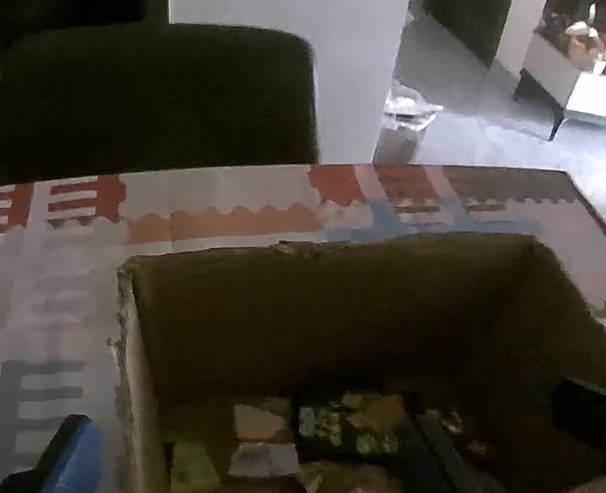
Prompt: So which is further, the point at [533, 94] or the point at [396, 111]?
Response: The point at [533, 94].

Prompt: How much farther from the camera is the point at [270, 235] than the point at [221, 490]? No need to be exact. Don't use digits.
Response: Eighteen centimetres.

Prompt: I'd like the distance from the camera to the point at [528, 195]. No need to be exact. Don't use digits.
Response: Fifty-seven centimetres.

